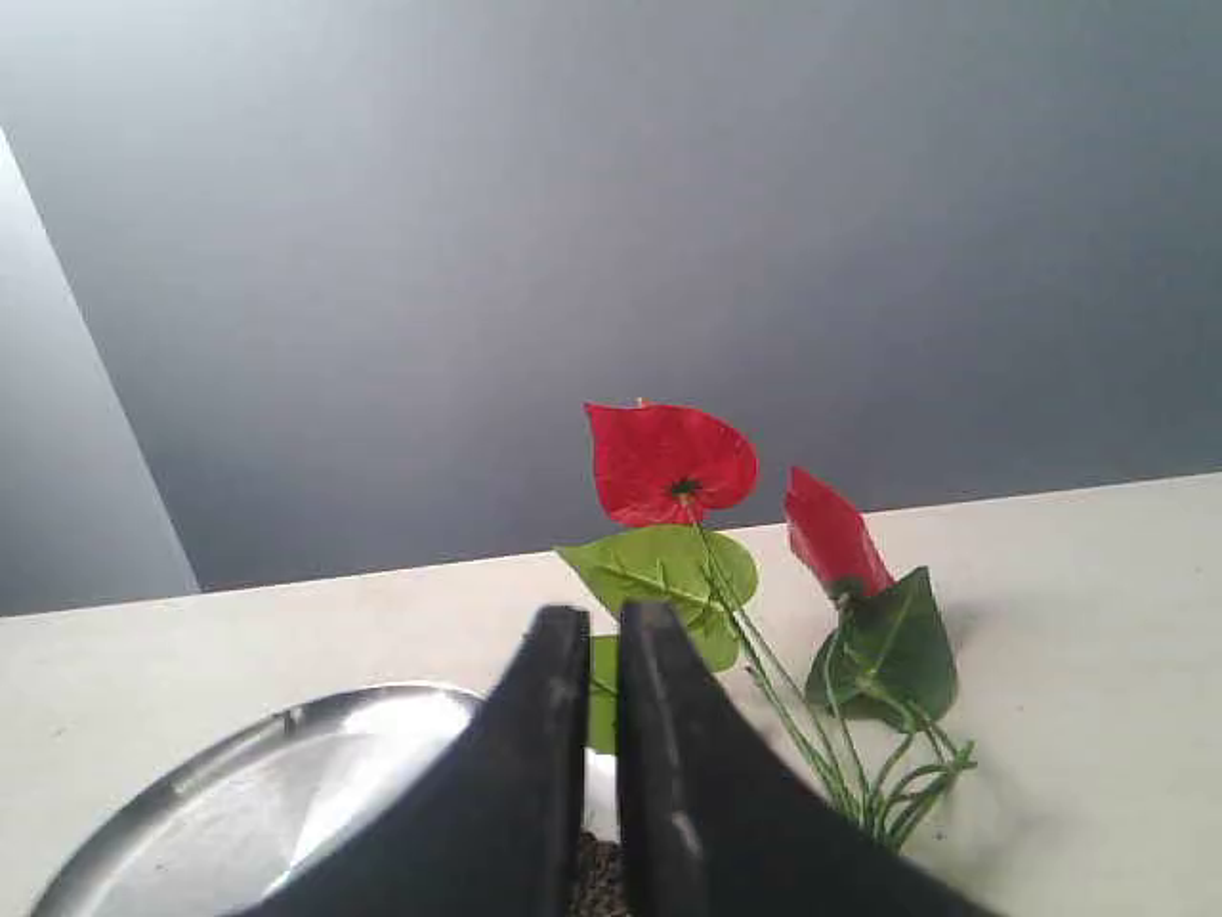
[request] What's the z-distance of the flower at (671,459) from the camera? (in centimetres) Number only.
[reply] 54.0
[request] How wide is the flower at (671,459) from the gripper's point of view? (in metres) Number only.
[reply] 0.094
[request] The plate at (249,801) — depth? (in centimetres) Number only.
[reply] 54.2
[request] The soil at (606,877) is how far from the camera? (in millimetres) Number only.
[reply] 330
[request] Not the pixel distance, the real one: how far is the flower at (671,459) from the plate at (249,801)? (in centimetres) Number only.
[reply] 31.0
